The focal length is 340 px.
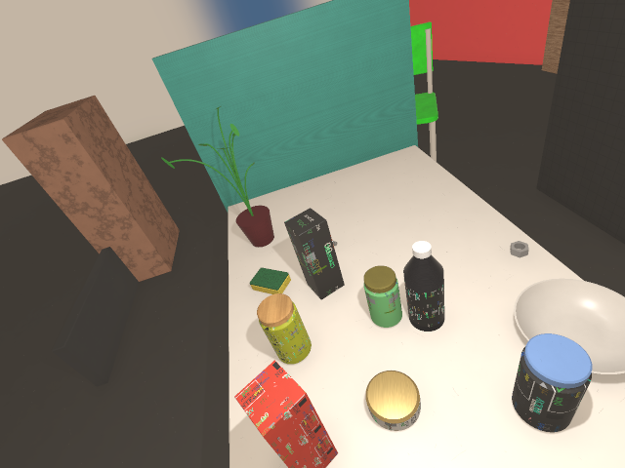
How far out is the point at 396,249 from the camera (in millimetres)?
843

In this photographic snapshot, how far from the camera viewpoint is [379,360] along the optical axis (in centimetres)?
62.8

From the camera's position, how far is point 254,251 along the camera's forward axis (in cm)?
98.1

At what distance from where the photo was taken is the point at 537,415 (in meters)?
0.46

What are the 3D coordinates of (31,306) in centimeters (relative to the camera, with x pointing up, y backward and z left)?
(-47.7, -222.8, 183.9)

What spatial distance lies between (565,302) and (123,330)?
194.8 centimetres

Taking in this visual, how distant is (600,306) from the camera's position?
1.925 ft

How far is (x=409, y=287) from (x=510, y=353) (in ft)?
0.66

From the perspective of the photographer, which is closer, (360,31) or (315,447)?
(315,447)

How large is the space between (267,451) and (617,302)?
24.90 inches

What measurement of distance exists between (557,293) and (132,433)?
5.074 feet

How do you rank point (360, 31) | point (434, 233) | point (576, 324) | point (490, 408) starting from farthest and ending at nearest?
point (360, 31), point (434, 233), point (576, 324), point (490, 408)

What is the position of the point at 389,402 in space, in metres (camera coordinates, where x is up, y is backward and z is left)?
(-0.264, -0.533, -0.120)

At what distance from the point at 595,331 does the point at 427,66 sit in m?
1.91

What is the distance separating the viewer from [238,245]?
1023mm

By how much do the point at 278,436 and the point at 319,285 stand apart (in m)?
0.37

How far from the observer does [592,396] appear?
502 millimetres

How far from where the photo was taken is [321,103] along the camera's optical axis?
1084mm

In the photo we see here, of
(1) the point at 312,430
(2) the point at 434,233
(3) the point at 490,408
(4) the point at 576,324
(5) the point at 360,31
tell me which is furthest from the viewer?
(5) the point at 360,31

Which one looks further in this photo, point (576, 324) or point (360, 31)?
point (360, 31)

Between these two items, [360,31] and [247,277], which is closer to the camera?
[247,277]

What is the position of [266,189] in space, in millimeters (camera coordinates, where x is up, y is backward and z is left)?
(159, -1216, 166)

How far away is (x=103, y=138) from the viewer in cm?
184.4
